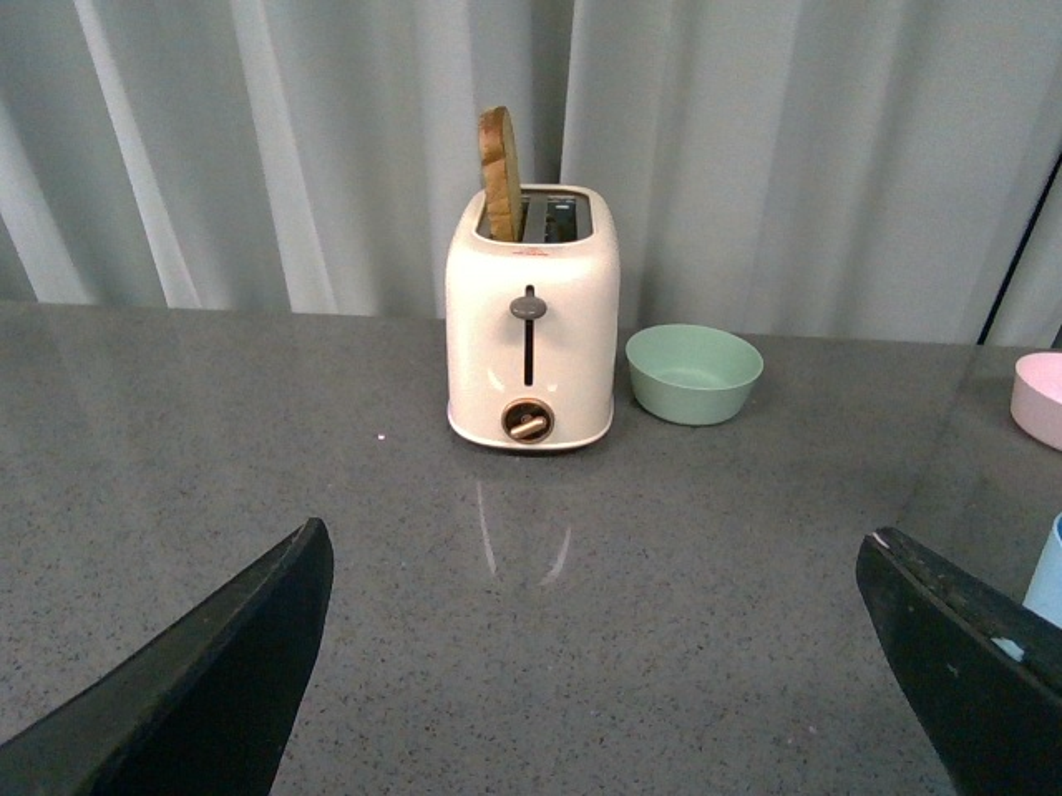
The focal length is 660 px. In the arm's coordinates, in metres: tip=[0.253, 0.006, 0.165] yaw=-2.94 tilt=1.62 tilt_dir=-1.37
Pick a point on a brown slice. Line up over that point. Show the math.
Brown slice: pixel (495, 128)
Where the gripper would land: below the picture
Gap right in the picture ≈ -0.034 m
Gap up in the picture ≈ 0.445 m
Picture right, in the arm's axes = (cos(yaw), sin(yaw)) = (cos(-2.94), sin(-2.94)) = (-0.980, -0.200)
Picture up, in the arm's axes = (-sin(yaw), cos(yaw)) = (0.200, -0.980)
Move = gap right × picture right + gap up × picture up = -0.034 × (-0.980, -0.200) + 0.445 × (0.200, -0.980) = (0.122, -0.429) m
Target = tip + move = (0.253, 0.006) + (0.122, -0.429) = (0.375, -0.423) m
Distance to move = √(0.122² + (-0.429)²) = 0.446 m
Already lined up (within 0.02 m)? 0.446 ≥ 0.02, so no
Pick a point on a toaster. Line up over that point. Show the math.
Toaster: pixel (533, 305)
Where the gripper would land: below the picture
Gap right in the picture ≈ -0.003 m
Gap up in the picture ≈ 0.339 m
Picture right, in the arm's axes = (cos(yaw), sin(yaw)) = (cos(-2.94), sin(-2.94)) = (-0.980, -0.200)
Picture up, in the arm's axes = (-sin(yaw), cos(yaw)) = (0.200, -0.980)
Move = gap right × picture right + gap up × picture up = -0.003 × (-0.980, -0.200) + 0.339 × (0.200, -0.980) = (0.071, -0.332) m
Target = tip + move = (0.253, 0.006) + (0.071, -0.332) = (0.324, -0.326) m
Distance to move = √(0.071² + (-0.332)²) = 0.340 m
Already lined up (within 0.02 m)? 0.340 ≥ 0.02, so no
